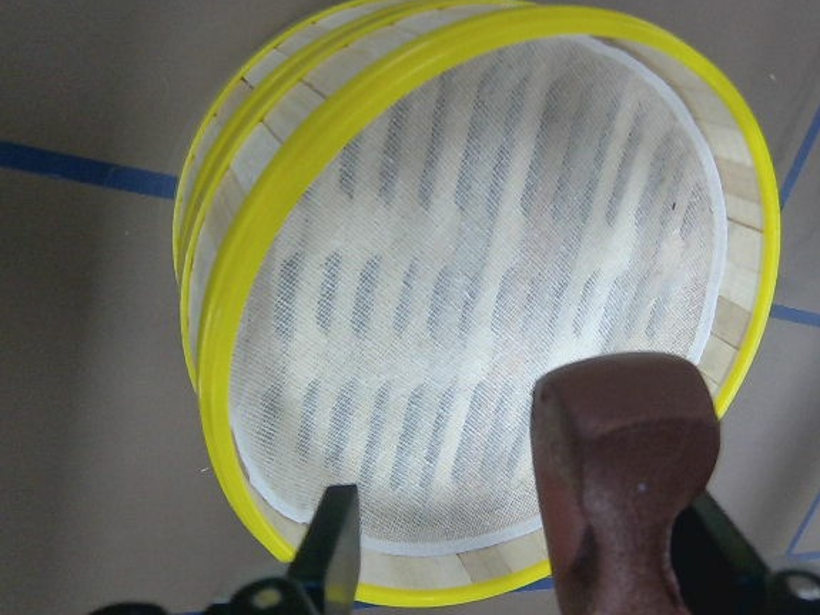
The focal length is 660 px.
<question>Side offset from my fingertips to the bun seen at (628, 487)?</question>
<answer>right: 2.2 cm</answer>
